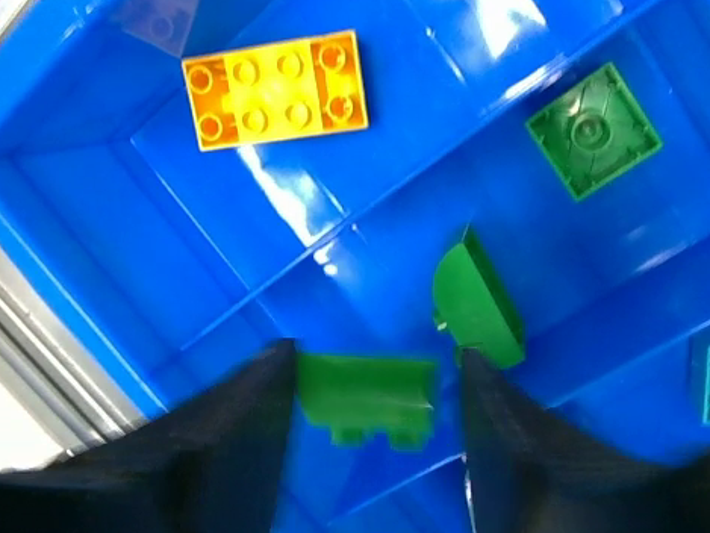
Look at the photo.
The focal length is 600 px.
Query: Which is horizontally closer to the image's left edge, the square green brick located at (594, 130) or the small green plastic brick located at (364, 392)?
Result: the small green plastic brick
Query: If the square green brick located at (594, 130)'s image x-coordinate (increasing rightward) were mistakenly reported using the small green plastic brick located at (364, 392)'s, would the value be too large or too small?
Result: too small
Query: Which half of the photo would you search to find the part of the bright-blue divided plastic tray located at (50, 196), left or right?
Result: left
